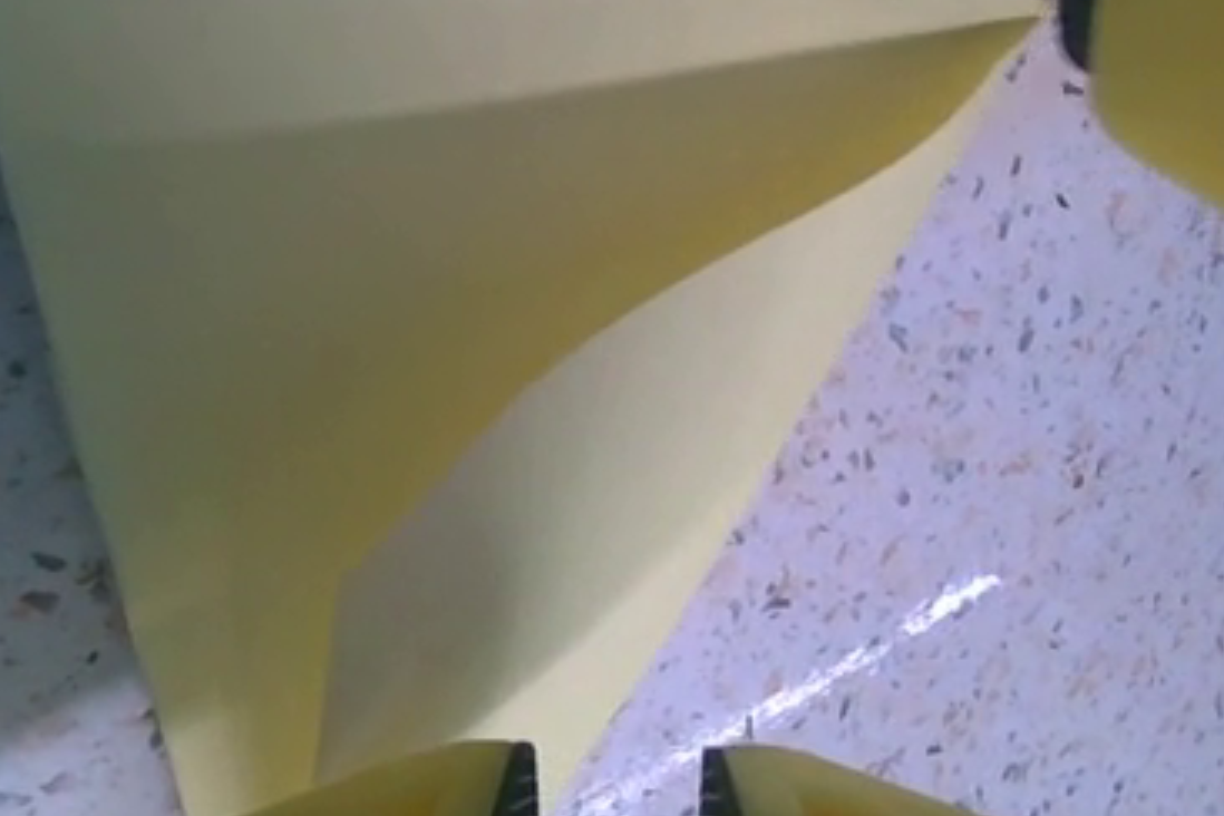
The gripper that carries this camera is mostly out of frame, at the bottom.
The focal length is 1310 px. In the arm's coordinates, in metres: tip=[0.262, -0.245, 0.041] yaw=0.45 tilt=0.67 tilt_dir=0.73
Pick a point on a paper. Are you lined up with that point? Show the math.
Paper: pixel (473, 28)
Where the gripper would land if it went straight down: (408, 621)
Offset right in the picture ≈ 0.007 m
Offset up in the picture ≈ 0.052 m
Picture right, in the arm's axes = (cos(yaw), sin(yaw)) = (cos(0.45), sin(0.45)) = (0.900, 0.435)
Picture up, in the arm's axes = (-sin(yaw), cos(yaw)) = (-0.435, 0.900)
Move = offset right × picture right + offset up × picture up = 0.007 × (0.900, 0.435) + 0.052 × (-0.435, 0.900) = (-0.016, 0.050) m
New position = tip + move = (0.262, -0.245) + (-0.016, 0.050) = (0.246, -0.195) m
Distance to move = √((-0.016)² + 0.050²) = 0.052 m
Lined up (within 0.02 m)? 0.052 ≥ 0.02, so no
